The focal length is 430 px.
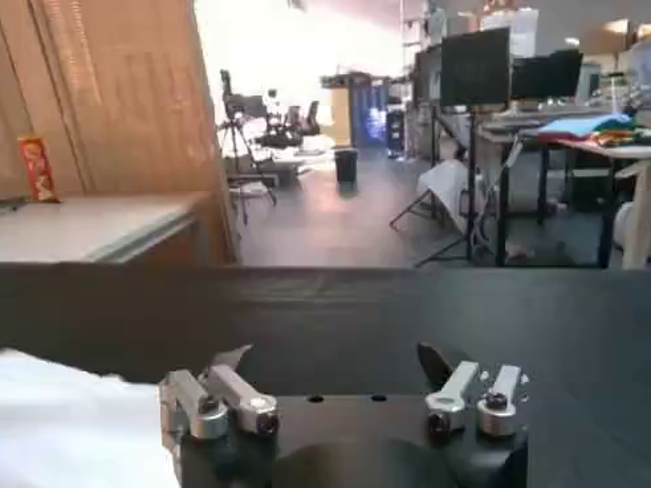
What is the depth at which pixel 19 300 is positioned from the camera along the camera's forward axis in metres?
0.641

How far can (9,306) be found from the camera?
0.623 meters

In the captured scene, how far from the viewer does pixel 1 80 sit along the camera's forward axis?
1.475 metres

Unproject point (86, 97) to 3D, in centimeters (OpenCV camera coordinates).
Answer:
(-81.8, -50.1, 145.9)

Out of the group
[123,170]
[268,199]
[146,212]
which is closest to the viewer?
[146,212]

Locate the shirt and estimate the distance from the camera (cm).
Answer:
(23, 426), 32.9 cm

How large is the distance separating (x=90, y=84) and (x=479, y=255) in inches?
84.72

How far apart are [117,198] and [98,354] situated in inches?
38.71

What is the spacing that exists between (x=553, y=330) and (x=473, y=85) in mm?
1945

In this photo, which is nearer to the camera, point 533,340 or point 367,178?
point 533,340

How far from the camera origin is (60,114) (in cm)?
149.1

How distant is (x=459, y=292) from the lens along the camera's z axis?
0.543 metres

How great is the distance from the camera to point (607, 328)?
0.439m

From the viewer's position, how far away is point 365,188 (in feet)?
16.253

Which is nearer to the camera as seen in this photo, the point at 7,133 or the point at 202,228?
the point at 202,228

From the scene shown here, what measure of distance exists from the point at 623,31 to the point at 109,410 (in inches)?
327.67

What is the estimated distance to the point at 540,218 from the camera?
11.111 feet

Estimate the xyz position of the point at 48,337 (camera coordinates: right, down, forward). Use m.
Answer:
(-0.347, 0.117, 0.529)
